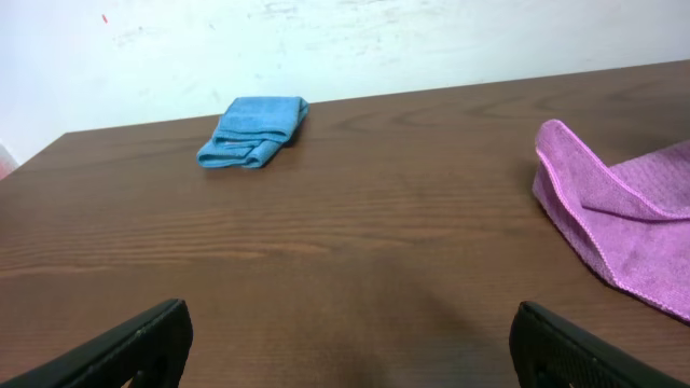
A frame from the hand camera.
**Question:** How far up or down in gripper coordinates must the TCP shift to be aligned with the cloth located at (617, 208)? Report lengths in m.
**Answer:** 0.075 down

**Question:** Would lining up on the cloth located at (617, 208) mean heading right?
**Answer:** yes

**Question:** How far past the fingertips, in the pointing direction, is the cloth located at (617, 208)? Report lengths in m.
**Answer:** 0.202

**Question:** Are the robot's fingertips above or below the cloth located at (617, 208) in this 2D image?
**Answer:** below

